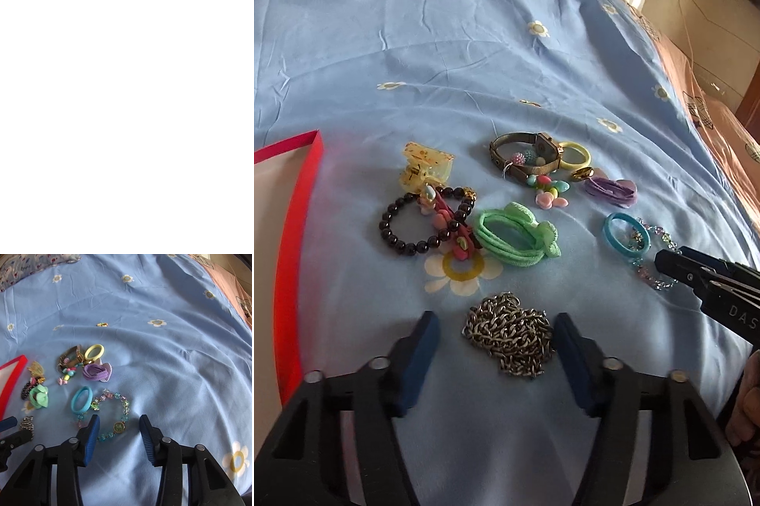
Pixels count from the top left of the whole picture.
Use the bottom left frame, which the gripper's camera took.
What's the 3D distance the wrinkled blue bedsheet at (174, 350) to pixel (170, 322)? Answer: 138 millimeters
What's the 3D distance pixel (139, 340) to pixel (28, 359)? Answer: 322 millimeters
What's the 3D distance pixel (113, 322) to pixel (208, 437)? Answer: 315 millimeters
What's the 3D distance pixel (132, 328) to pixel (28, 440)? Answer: 290 millimeters
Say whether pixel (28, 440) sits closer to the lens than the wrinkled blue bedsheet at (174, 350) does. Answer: yes
